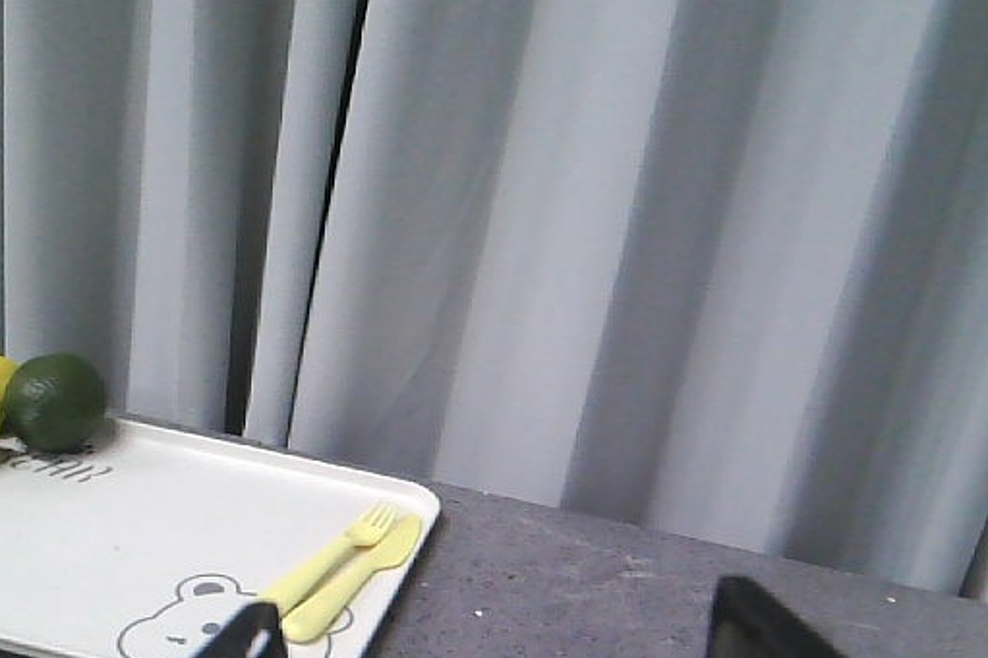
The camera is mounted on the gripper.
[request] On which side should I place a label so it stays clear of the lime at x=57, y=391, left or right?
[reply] right
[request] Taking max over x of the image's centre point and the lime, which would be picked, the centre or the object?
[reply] the centre
